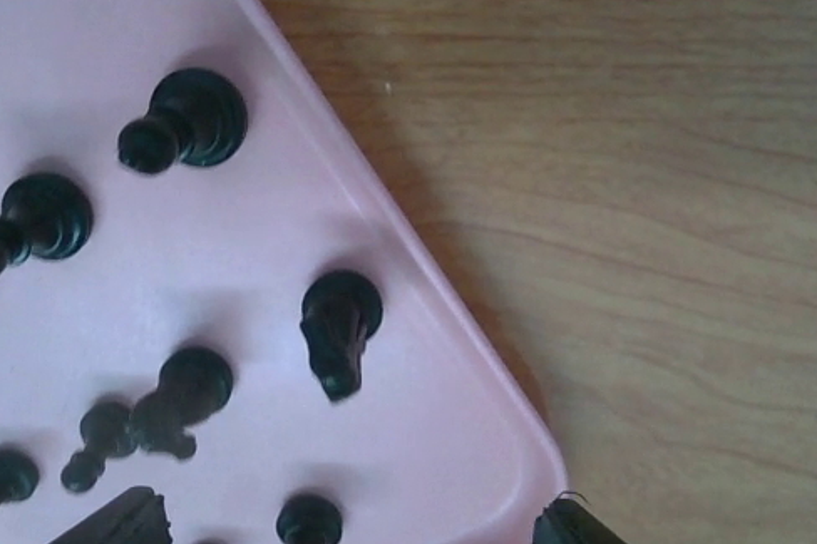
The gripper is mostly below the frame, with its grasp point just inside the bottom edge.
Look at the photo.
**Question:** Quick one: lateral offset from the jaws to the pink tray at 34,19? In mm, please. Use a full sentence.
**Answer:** Measured sideways from the fingers, the position of the pink tray at 34,19 is 65 mm left.

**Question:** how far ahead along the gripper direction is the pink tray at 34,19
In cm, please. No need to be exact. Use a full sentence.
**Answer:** Depth-wise, along the approach, the pink tray at 34,19 lies in front of the fingers by 7 cm.

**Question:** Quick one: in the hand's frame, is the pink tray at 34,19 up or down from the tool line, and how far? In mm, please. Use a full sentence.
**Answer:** The gripper's vertical error to the pink tray at 34,19, expressed in its own frame, is 66 mm up.

